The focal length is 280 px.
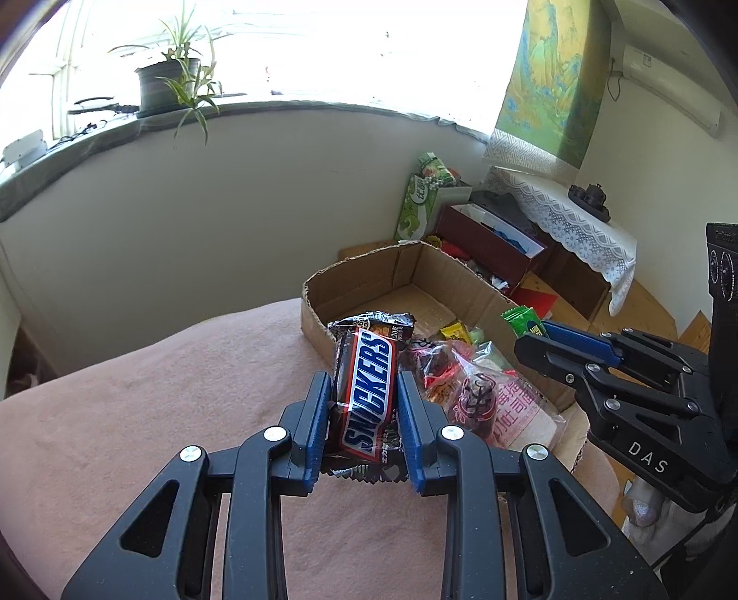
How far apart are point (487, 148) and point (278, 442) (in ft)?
3.618

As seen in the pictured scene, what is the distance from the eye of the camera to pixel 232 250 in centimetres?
62.3

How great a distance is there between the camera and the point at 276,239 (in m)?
0.685

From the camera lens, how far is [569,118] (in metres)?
1.017

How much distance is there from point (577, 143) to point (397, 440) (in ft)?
6.916

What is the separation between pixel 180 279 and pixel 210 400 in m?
0.506

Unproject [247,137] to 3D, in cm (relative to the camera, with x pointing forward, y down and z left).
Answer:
(47.1, -34.6, 23.9)

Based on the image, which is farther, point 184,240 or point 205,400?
point 184,240

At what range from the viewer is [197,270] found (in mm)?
592

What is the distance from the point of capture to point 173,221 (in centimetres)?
48.2

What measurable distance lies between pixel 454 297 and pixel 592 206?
1082 mm

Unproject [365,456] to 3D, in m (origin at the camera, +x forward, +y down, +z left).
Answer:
(0.095, 0.055, -0.001)

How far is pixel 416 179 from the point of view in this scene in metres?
0.779

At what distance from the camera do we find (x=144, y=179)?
38.5cm

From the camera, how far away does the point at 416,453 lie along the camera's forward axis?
7.2cm

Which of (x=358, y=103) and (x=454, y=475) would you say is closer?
(x=454, y=475)

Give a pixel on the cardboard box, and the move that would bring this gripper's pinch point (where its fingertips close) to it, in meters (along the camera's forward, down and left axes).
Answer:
(401, 277), offset (0.202, -0.069, -0.045)

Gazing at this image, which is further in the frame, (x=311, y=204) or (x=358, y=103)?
(x=311, y=204)
